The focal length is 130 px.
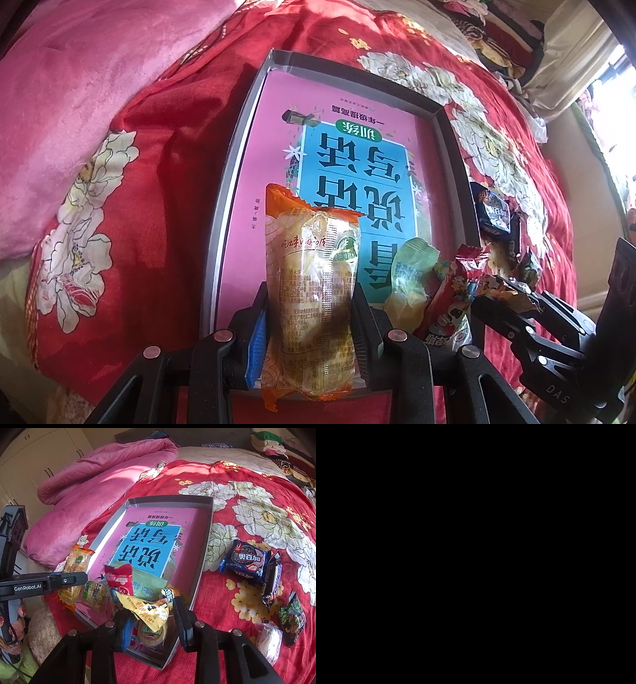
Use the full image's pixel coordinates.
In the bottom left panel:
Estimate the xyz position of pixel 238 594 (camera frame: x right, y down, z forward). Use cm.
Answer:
(10.6, 4.8, 13.8)

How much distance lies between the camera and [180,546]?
0.697 feet

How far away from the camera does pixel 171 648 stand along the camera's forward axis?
10.3 cm

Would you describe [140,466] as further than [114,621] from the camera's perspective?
Yes

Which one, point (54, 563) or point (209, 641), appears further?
point (54, 563)

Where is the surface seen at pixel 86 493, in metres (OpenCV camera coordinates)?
(-0.271, -0.248, 0.391)

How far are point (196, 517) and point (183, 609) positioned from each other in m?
0.200

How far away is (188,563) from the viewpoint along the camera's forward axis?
191 millimetres

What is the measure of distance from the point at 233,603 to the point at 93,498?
0.465 metres

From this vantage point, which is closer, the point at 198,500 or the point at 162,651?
the point at 162,651

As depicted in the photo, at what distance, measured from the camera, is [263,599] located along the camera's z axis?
110 millimetres

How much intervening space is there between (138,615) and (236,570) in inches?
5.27

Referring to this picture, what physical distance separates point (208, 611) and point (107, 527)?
10.63 inches

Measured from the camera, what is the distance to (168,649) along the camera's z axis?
11.2 cm

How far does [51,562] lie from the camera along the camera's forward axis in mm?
300

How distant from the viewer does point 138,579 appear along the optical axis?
0.172 metres

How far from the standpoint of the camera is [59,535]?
296mm
